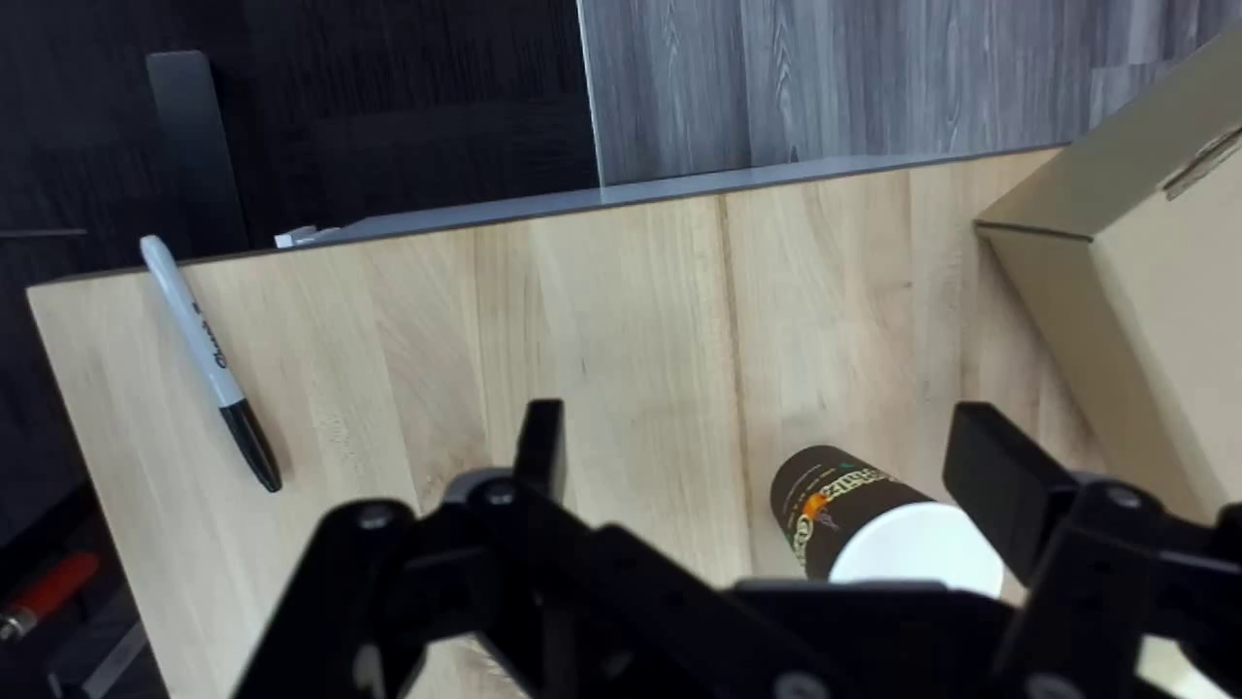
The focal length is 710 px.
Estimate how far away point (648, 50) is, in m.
1.202
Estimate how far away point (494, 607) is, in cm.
11.7
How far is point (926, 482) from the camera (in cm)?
44.6
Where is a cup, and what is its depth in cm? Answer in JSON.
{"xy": [868, 530], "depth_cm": 31.8}
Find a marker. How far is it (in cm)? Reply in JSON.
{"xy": [187, 314], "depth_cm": 33.9}
